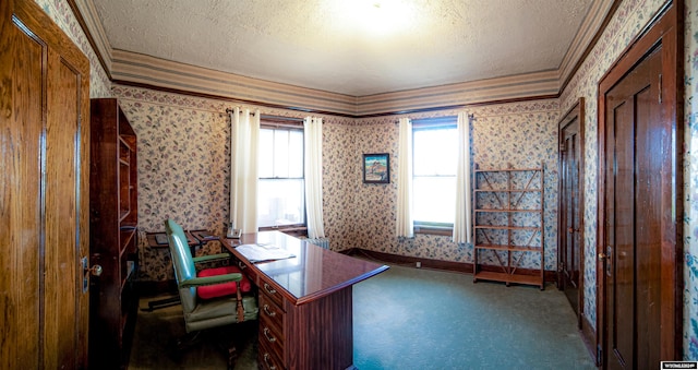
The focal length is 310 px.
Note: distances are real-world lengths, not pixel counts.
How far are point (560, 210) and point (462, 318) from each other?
197 centimetres

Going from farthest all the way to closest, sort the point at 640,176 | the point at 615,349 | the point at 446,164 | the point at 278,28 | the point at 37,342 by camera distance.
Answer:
the point at 446,164 → the point at 278,28 → the point at 615,349 → the point at 640,176 → the point at 37,342

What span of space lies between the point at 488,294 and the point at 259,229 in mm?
3130

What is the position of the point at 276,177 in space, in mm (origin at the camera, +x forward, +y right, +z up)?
(4582, -1075, 113)

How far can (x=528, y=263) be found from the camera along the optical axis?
13.9 ft

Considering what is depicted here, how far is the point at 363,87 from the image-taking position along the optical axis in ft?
15.7

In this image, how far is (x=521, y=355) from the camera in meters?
2.45

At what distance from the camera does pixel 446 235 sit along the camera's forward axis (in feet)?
15.4

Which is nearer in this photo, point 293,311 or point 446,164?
point 293,311

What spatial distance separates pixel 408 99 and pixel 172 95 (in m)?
3.29

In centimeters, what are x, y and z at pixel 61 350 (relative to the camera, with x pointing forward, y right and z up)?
(125, -116, -67)

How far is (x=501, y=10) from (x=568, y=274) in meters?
2.92

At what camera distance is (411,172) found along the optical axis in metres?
4.85

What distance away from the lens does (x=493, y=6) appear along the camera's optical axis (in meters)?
2.52

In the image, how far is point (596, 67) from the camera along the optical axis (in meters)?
2.48

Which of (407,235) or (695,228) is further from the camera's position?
(407,235)

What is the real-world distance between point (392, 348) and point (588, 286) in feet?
5.78

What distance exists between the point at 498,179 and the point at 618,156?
2.44 metres

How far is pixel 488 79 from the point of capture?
14.0 ft

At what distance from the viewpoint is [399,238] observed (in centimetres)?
504

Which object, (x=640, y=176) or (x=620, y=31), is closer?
(x=640, y=176)

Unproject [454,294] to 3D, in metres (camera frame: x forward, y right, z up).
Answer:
(3.75, 1.28, -1.32)

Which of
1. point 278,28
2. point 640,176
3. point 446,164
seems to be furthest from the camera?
point 446,164
